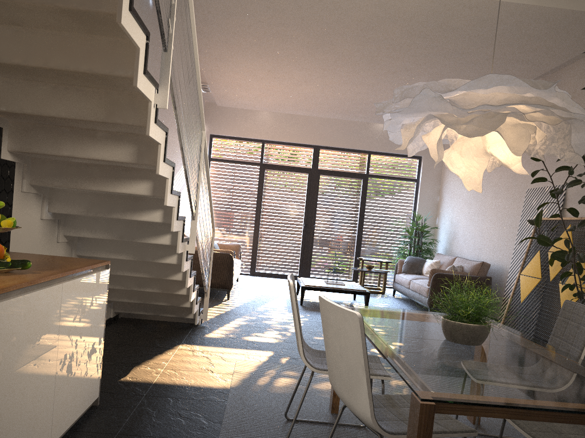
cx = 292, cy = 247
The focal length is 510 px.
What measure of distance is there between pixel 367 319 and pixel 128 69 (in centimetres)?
178

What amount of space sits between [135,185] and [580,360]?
2647 mm

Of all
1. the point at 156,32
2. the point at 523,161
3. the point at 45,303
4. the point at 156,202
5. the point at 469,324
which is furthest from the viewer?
the point at 523,161

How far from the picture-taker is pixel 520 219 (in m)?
7.16

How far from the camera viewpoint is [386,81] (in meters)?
7.44

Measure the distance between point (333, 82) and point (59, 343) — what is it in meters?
6.36

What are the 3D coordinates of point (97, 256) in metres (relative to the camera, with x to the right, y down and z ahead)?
(-1.57, 0.08, 4.09)

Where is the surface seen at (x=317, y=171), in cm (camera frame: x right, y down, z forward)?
(54, -162, 1082)

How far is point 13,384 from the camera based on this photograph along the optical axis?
1961 mm

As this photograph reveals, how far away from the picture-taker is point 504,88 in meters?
2.19

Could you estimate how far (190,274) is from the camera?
175 inches

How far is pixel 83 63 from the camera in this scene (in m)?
2.30

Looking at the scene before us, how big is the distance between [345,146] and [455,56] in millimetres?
4672

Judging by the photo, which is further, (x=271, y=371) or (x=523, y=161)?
(x=523, y=161)

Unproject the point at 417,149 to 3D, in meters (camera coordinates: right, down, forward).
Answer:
(0.69, -0.54, 2.79)

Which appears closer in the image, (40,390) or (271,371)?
(40,390)

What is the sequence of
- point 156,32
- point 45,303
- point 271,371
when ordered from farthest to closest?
point 156,32, point 271,371, point 45,303

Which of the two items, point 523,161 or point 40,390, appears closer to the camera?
point 40,390

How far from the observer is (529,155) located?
265 centimetres

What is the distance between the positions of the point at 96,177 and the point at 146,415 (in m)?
1.50

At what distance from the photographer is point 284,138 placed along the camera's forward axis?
10.6 metres

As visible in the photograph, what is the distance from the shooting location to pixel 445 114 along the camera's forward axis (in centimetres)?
225

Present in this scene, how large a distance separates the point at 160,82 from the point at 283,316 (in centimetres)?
438
